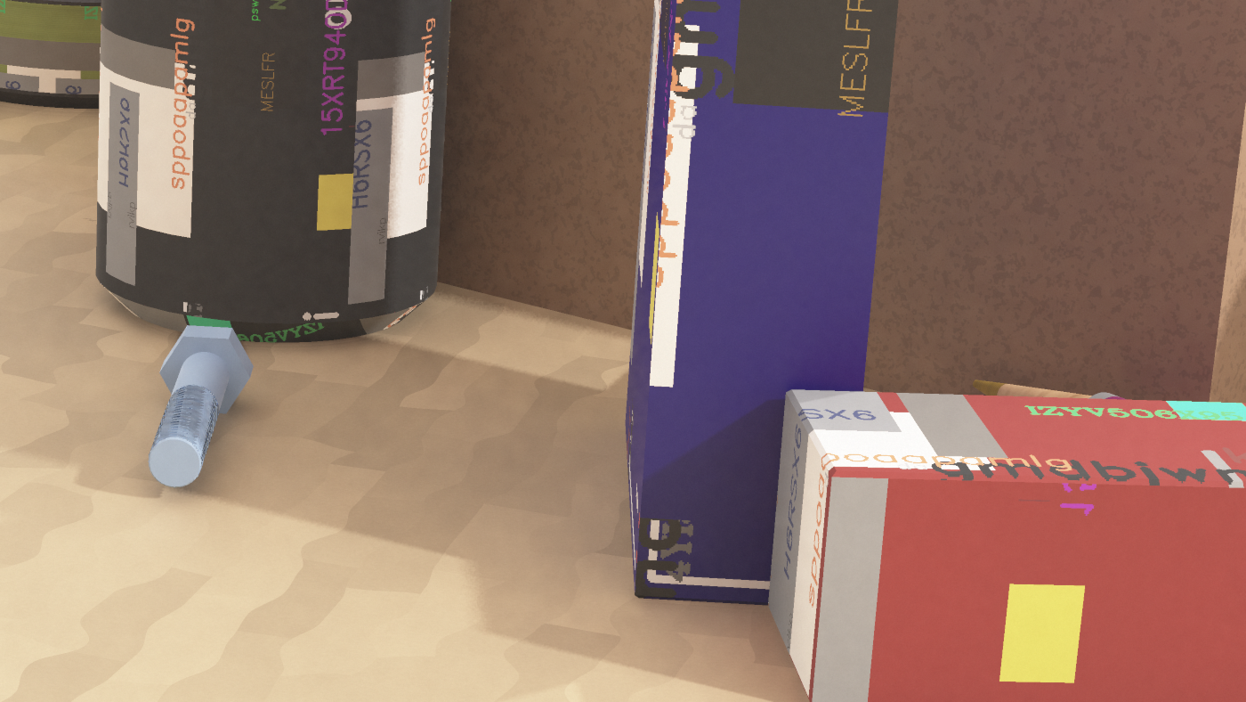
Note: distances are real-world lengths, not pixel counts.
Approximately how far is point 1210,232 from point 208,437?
0.660 ft

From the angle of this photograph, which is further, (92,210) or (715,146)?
(92,210)

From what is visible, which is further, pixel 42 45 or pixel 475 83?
pixel 42 45

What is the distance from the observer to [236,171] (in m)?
0.668

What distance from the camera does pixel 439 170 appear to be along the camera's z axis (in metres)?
0.701

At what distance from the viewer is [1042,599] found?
505mm

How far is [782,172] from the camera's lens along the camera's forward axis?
52.8cm

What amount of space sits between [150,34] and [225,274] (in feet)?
0.174

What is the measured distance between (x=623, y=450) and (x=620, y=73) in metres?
0.108

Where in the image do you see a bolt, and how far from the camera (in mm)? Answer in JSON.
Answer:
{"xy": [196, 399], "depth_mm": 601}

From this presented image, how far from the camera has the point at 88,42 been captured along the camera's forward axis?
886 mm

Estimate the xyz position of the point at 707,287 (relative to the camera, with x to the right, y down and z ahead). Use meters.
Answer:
(0.014, -0.011, 0.534)

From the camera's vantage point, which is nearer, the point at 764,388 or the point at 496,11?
the point at 764,388

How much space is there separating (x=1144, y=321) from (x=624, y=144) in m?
0.129

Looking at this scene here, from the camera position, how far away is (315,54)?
0.663 m

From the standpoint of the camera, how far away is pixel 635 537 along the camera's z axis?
55.8cm

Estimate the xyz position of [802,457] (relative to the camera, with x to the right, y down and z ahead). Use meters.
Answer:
(0.029, 0.017, 0.521)

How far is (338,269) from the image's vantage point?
2.227ft
